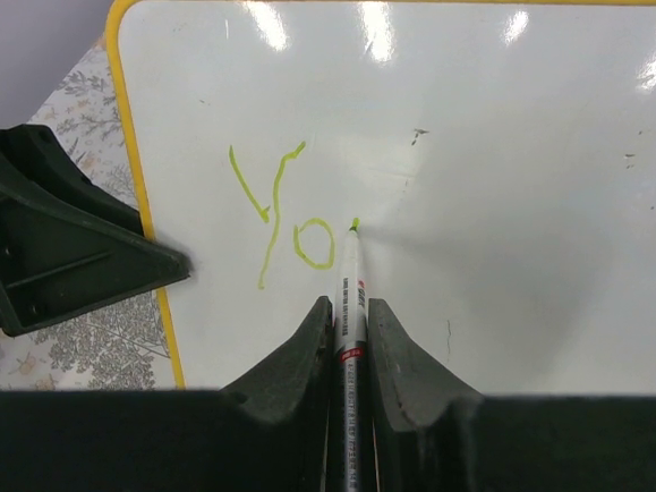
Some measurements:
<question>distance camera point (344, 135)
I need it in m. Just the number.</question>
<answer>0.190</answer>
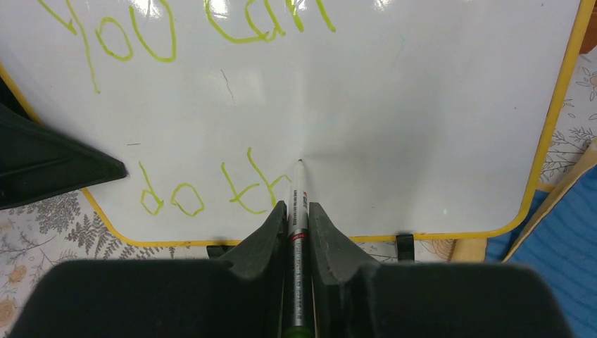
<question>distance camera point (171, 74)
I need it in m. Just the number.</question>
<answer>0.190</answer>
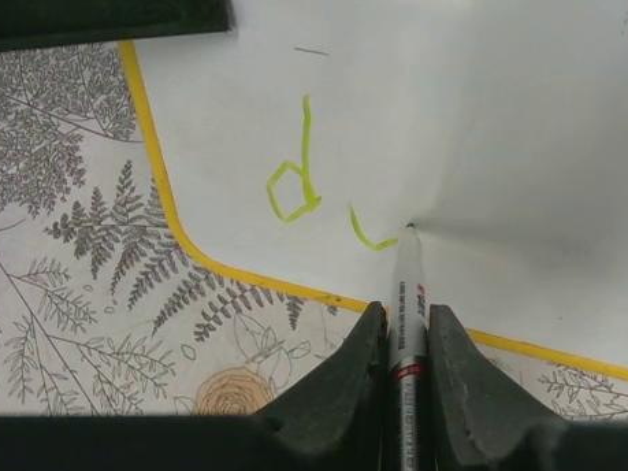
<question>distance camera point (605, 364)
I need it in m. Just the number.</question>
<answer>0.215</answer>
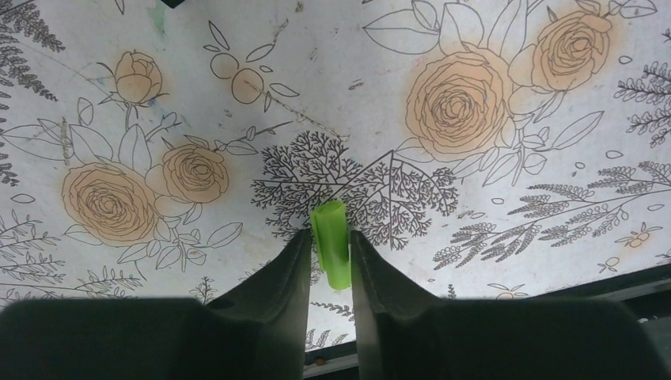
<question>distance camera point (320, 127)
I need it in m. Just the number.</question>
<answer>0.128</answer>
